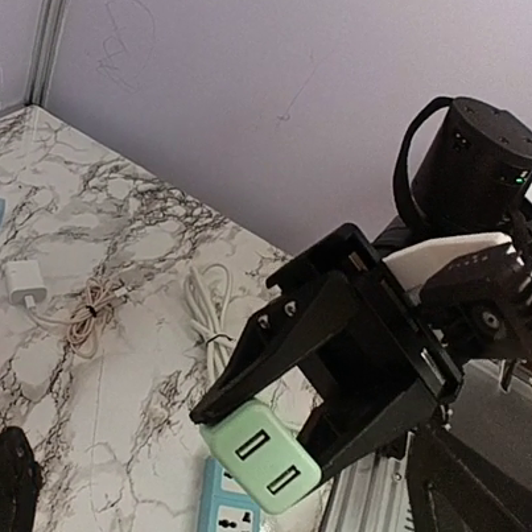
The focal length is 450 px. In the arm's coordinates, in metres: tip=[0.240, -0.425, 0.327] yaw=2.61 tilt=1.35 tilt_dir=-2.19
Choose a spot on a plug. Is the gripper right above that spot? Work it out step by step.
Plug: pixel (251, 442)
Spot straight below the gripper: below the image
Offset right in the image ≈ 0.025 m
Offset up in the image ≈ 0.023 m
Image right, in the arm's axes = (cos(yaw), sin(yaw)) = (cos(2.61), sin(2.61)) = (-0.862, 0.507)
Image up, in the arm's axes = (-sin(yaw), cos(yaw)) = (-0.507, -0.862)
Move = offset right · image right + offset up · image up = 0.025 · (-0.862, 0.507) + 0.023 · (-0.507, -0.862) = (-0.033, -0.007) m
Target = tip + move = (0.240, -0.425) + (-0.033, -0.007) = (0.207, -0.432) m
Distance to move = √((-0.033)² + (-0.007)²) = 0.034 m
Lined up (within 0.02 m)? 0.034 ≥ 0.02, so no
